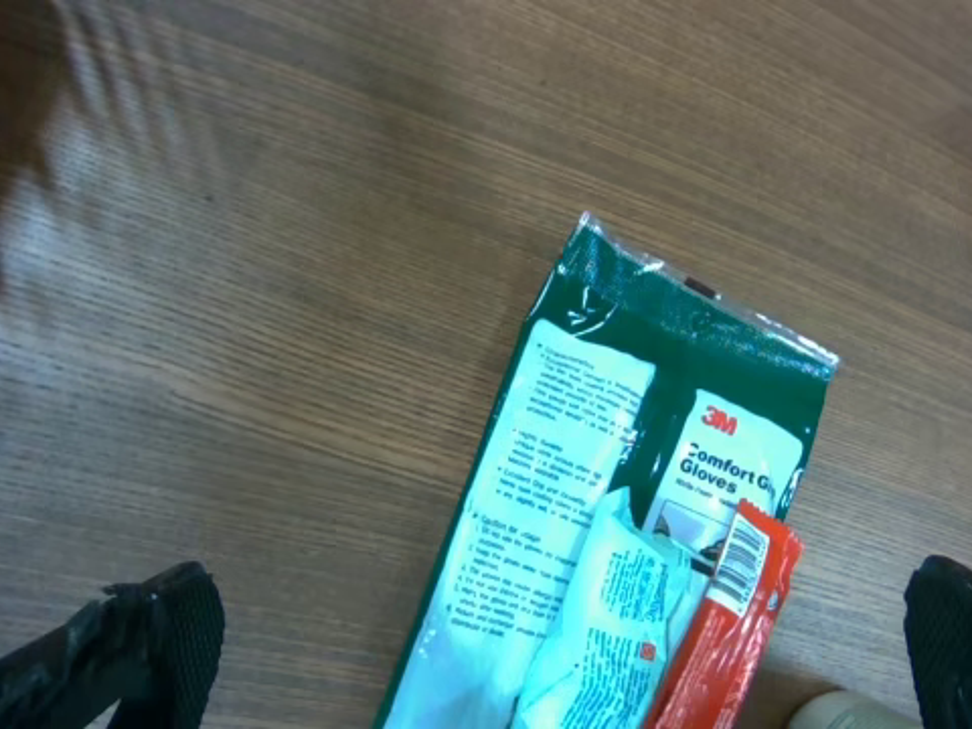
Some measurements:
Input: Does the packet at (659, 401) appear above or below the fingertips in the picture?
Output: The packet at (659, 401) appears above the fingertips in the picture.
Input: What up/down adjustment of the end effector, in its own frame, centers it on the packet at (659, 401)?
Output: You'd move 55 mm down.
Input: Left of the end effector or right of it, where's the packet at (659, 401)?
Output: Right, judging by the image.
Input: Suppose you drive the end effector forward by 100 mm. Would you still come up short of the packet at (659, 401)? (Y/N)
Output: Y
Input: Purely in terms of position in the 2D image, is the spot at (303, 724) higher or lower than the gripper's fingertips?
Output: In the 2D image, the spot at (303, 724) appears lower than the gripper's fingertips.
